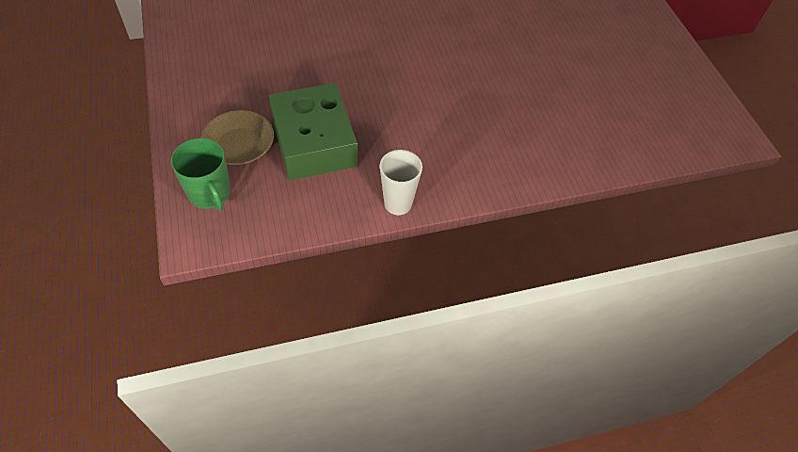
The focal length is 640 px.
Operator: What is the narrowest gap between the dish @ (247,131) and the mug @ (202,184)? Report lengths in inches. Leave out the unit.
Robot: 0.3
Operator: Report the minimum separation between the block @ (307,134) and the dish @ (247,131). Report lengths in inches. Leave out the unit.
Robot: 0.2
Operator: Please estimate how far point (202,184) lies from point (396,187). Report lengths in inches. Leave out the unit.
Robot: 12.9
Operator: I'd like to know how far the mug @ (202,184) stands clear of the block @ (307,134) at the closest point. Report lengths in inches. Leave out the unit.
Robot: 4.0
